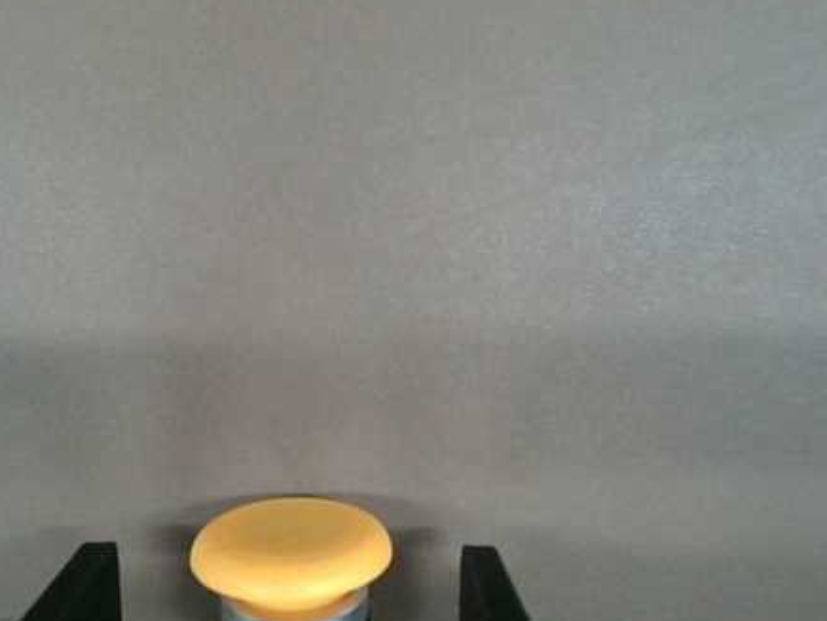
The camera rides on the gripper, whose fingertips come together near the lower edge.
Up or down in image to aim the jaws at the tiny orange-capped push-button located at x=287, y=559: Up.
